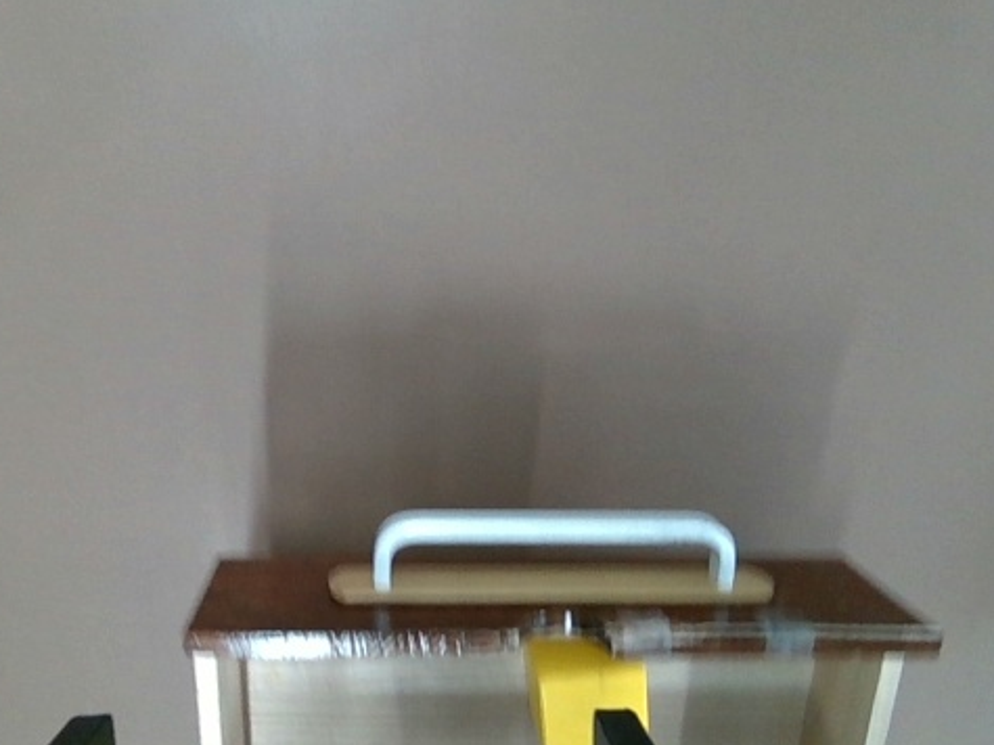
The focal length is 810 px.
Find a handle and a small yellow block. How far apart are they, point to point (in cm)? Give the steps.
Handle: at (407, 530), depth ≈ 35.6 cm
Small yellow block: at (578, 679), depth ≈ 36.3 cm
Difference across the image ≈ 10.3 cm
Depth difference = 36.3 - 35.6 = 0.7 cm
Total distance = sqrt(difference across the image^2 + depth difference^2) = sqrt(10.3^2 + 0.7^2) = 10.3 cm
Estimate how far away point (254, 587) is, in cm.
37.0
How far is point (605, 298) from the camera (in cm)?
47.4
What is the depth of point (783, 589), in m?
0.38
